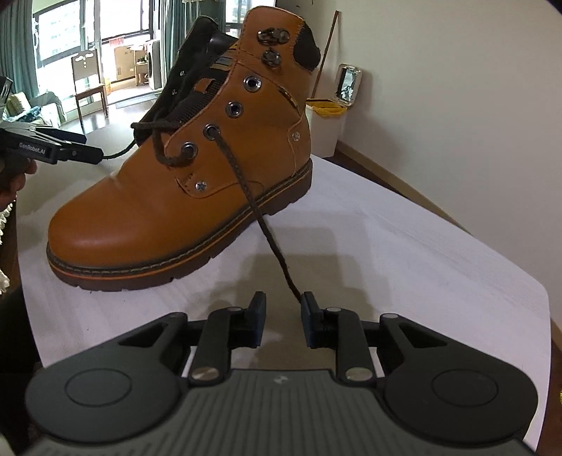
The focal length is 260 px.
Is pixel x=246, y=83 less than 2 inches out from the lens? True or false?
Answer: False.
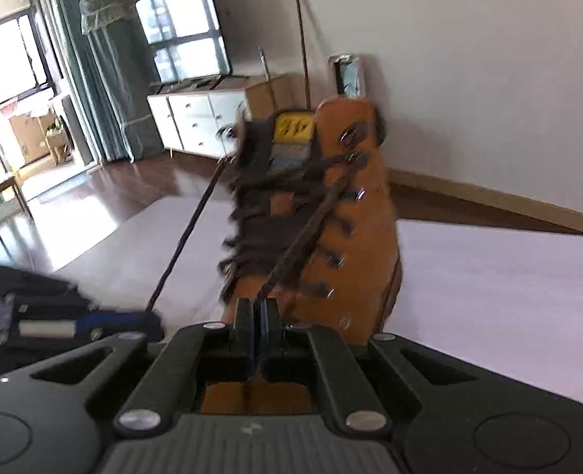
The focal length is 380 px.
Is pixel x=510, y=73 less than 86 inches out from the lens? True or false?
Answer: True.
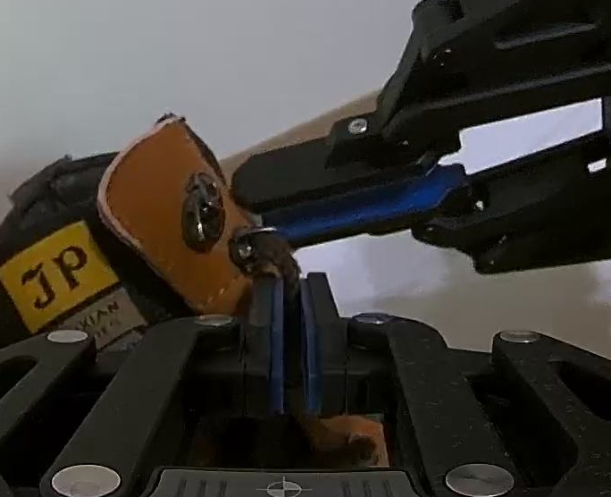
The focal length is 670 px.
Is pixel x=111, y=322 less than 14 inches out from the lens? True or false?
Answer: True.
